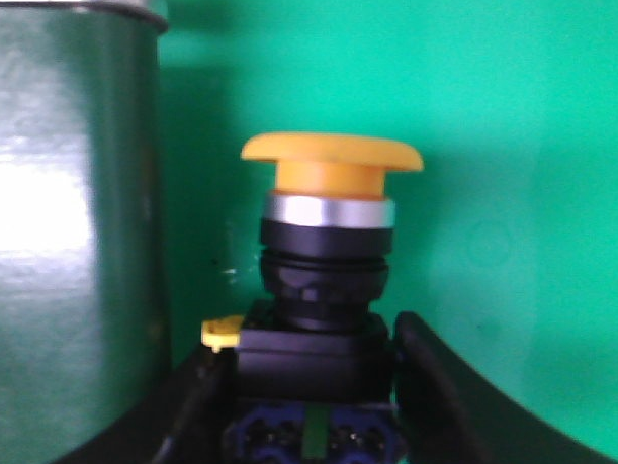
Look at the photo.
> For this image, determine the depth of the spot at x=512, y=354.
The spot at x=512, y=354 sits about 17.3cm away.
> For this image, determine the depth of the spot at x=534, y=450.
The spot at x=534, y=450 sits about 6.5cm away.
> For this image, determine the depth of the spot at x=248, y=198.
The spot at x=248, y=198 sits about 15.8cm away.
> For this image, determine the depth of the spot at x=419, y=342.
The spot at x=419, y=342 sits about 10.0cm away.
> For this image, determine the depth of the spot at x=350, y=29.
The spot at x=350, y=29 sits about 16.0cm away.
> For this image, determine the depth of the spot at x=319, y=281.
The spot at x=319, y=281 sits about 9.7cm away.
